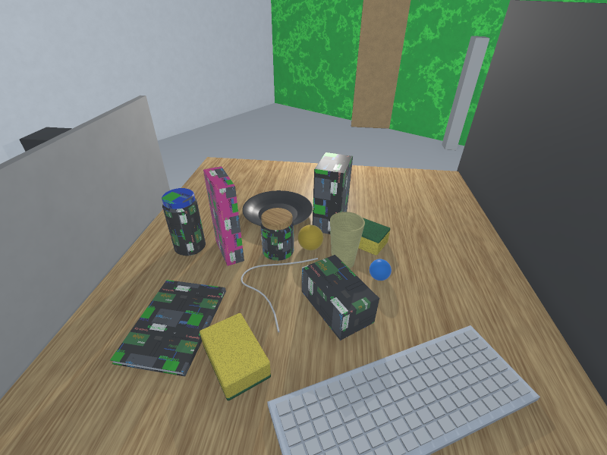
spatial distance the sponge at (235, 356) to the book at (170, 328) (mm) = 143
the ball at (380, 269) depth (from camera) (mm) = 630
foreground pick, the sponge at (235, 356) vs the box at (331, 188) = sponge
